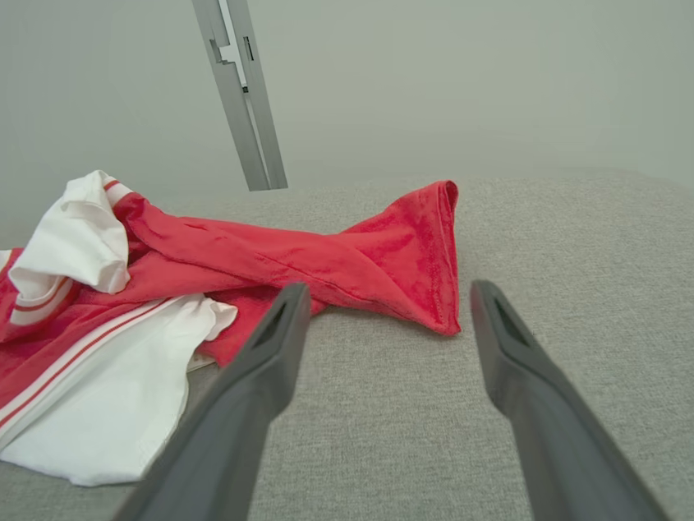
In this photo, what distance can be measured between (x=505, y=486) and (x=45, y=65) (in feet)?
2.869

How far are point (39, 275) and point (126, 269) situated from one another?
0.050 metres

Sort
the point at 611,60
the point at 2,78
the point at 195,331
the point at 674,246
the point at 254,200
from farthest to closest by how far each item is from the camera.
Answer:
the point at 2,78 → the point at 611,60 → the point at 254,200 → the point at 674,246 → the point at 195,331

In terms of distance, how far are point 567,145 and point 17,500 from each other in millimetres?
830

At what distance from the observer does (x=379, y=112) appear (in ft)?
2.294

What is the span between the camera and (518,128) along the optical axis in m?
0.702

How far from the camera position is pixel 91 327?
257mm

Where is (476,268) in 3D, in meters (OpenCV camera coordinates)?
(0.096, 0.006, 0.294)

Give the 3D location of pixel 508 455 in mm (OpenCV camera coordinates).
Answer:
(76, 91, 184)

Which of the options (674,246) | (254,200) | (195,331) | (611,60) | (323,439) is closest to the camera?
(323,439)

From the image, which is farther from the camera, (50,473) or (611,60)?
(611,60)

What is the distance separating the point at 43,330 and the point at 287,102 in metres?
0.548

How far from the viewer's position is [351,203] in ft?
1.353

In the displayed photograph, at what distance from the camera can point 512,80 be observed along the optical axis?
65.9 cm

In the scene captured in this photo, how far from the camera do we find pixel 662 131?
0.691 m

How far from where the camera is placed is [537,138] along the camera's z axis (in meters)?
0.709

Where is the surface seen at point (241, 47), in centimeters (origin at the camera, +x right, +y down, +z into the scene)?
(-16.8, -34.1, 65.8)

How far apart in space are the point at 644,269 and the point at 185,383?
31.1 centimetres

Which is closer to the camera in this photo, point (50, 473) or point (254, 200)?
point (50, 473)

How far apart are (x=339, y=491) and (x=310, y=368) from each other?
0.071m

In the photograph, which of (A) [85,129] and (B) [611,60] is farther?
(A) [85,129]

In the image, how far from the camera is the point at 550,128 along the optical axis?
2.295 feet

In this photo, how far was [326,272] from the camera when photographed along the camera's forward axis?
0.265m
